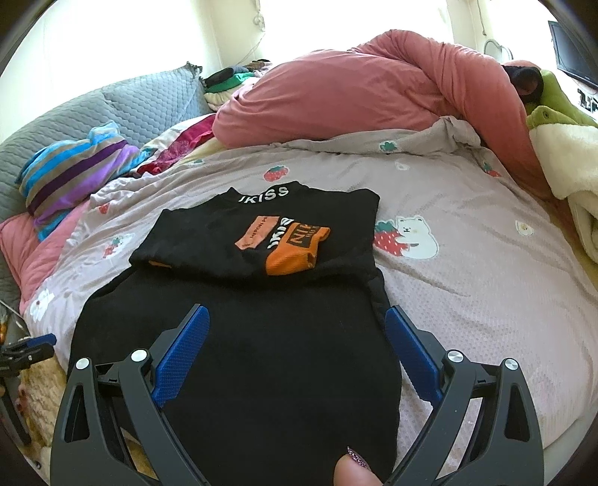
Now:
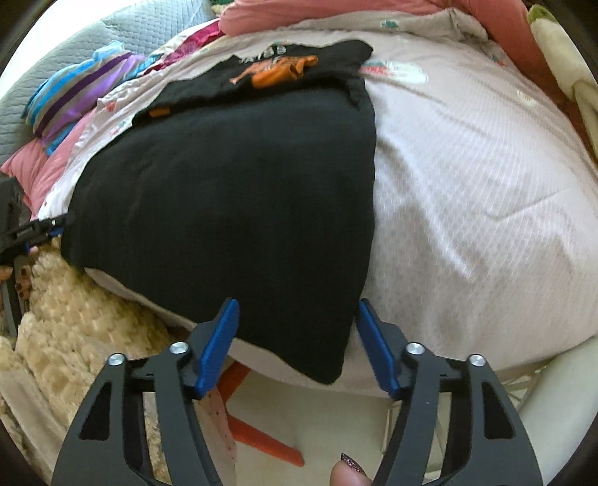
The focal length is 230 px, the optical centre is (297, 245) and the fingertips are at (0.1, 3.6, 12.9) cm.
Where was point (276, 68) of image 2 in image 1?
[291, 249]
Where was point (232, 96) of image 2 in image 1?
[243, 282]
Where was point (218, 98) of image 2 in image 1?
[228, 281]
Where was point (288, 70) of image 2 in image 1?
[305, 259]
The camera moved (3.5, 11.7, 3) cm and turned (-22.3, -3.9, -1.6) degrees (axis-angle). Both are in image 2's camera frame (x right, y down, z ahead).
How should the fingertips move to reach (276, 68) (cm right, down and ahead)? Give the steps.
Match in image 1: (291, 249)
Lens distortion: too large to triangulate
Depth ~ 20.8 cm
Right of the camera ~ -2.4 cm
Down from the camera ~ -20.5 cm
From the fingertips = (right, down, depth) - fingertips = (-2.4, -20.5, 20.8) - (0.1, 3.6, 12.9) = (-2.5, -24.1, 7.9) cm
Would closing now pinch that exact spot? no
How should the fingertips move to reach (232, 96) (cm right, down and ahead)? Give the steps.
Match in image 1: (243, 282)
Lens distortion: too large to triangulate
Depth ~ 22.3 cm
Right of the camera ~ -7.7 cm
Down from the camera ~ -17.7 cm
From the fingertips = (right, down, depth) - fingertips = (-7.7, -17.7, 22.3) - (0.1, 3.6, 12.9) = (-7.8, -21.3, 9.4) cm
Would closing now pinch that exact spot? no
